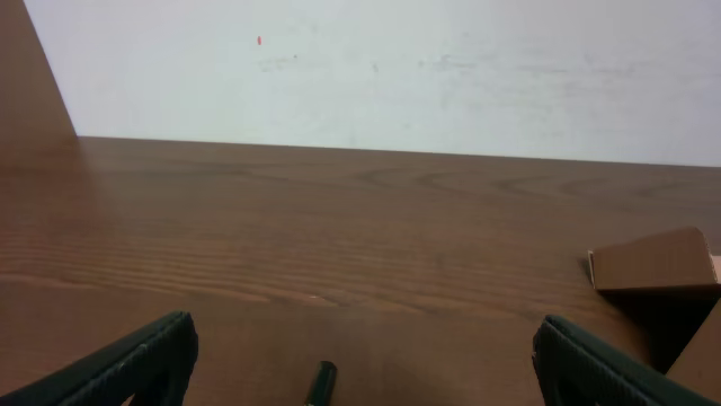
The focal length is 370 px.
What distance separates pixel x=617, y=327 from the camera? -> It's about 31 cm away.
Looking at this photo, what's the depth of pixel x=566, y=290? -> It's 35 cm away.
How far do you reckon pixel x=604, y=209 is from pixel x=617, y=327? -> Close to 21 cm.
Please estimate how far pixel x=474, y=355 lies from pixel x=399, y=74. -> Roughly 40 cm in a straight line.
Range to pixel x=399, y=74? -> Estimated at 53 cm.
Pixel x=625, y=129 or pixel x=474, y=355, farther from camera? -> Pixel x=625, y=129 is the more distant one.
